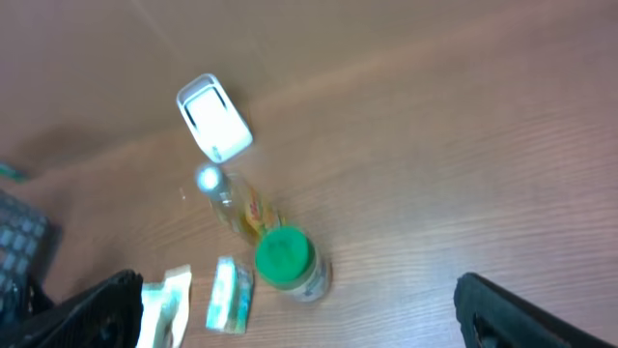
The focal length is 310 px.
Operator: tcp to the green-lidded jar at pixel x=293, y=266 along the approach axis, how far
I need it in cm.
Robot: 18.9 cm.
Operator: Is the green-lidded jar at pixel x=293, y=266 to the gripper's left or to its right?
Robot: Left.
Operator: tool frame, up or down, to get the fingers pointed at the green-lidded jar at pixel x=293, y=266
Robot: Down.
